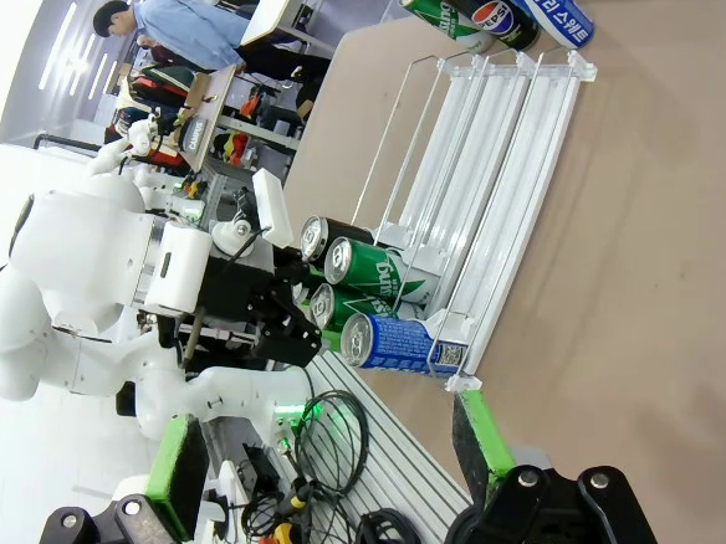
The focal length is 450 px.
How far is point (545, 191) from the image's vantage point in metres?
0.442

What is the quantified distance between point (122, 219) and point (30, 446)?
180.4 cm

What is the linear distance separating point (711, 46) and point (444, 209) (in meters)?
0.375

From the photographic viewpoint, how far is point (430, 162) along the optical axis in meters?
0.604

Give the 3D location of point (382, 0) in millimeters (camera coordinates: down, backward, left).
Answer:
(-1874, -2721, -134)

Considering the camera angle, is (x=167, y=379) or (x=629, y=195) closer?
(x=629, y=195)

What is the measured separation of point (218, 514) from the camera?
0.990m

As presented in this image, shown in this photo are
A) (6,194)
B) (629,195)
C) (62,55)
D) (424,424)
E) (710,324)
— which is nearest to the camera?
(710,324)

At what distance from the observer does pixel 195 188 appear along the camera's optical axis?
2650mm

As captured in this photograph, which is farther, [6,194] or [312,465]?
[6,194]

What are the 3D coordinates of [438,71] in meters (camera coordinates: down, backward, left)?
(-0.308, -0.639, -0.115)

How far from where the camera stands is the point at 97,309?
1.164ft

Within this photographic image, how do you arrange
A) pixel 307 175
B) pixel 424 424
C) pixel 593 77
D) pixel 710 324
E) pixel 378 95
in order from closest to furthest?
pixel 710 324 < pixel 593 77 < pixel 424 424 < pixel 378 95 < pixel 307 175

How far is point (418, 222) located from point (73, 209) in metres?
0.418

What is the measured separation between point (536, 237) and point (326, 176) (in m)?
0.521

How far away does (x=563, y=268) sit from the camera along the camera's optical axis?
1.344ft

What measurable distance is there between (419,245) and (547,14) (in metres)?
0.302

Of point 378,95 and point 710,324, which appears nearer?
point 710,324

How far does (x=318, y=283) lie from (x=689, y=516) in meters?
0.454

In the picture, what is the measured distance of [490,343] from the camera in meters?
0.467

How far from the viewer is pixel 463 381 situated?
46.0 centimetres

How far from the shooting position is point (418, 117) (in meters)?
0.663

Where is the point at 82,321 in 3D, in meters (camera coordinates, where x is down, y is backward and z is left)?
(0.043, -0.360, 0.260)
